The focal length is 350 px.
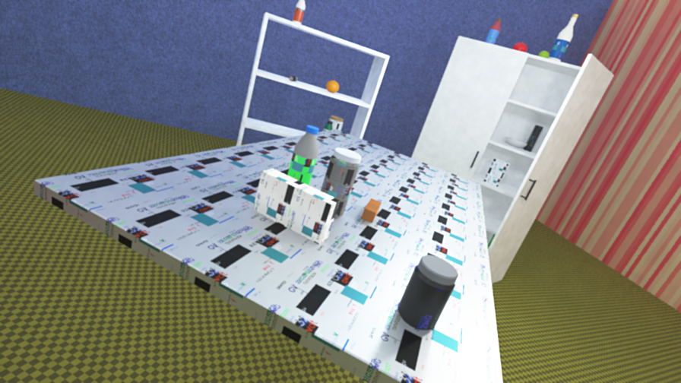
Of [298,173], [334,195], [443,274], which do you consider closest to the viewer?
[443,274]

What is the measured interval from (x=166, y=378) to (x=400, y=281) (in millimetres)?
833

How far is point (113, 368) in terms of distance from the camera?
3.327 feet

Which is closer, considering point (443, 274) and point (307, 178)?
point (443, 274)

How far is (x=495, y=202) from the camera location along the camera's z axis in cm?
259.9

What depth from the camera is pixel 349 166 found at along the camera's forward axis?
76.9 centimetres

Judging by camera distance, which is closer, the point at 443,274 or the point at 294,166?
the point at 443,274

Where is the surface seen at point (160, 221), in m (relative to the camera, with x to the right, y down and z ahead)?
(-0.304, 0.051, 0.592)

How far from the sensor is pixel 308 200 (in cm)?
67.2

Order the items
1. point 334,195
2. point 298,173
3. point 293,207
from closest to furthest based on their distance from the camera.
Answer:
point 293,207 → point 334,195 → point 298,173

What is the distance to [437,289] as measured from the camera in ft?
1.653

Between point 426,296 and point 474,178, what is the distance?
2.018 m

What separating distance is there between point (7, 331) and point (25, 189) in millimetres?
947

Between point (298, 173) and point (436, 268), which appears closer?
point (436, 268)

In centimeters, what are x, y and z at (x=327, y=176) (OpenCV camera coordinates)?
(-3.0, -3.4, 79.5)

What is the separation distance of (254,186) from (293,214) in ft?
0.666

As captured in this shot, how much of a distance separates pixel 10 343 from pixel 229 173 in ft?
2.689

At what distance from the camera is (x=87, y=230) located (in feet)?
5.046

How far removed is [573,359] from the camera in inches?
69.14

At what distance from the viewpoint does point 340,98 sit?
6.191 feet

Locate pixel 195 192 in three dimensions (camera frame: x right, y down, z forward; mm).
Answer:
(-301, 2, 727)

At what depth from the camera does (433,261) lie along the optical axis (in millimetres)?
535

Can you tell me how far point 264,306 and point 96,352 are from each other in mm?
898
